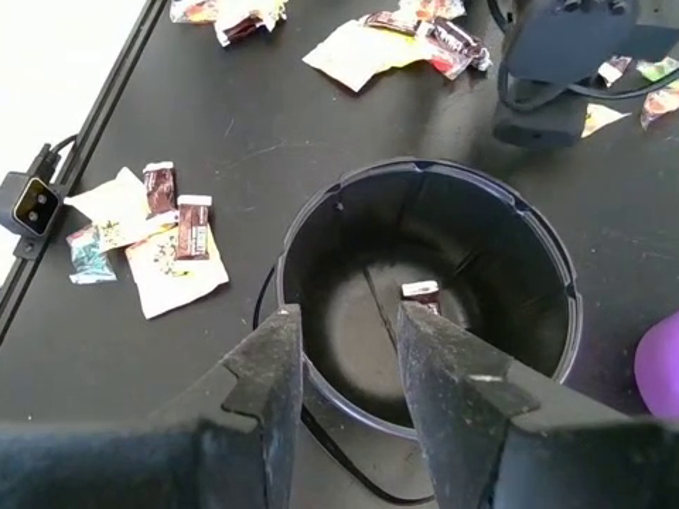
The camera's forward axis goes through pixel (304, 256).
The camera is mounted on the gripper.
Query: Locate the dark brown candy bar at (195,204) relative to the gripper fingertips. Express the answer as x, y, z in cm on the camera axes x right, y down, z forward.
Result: (-10.9, -6.2, 31.5)
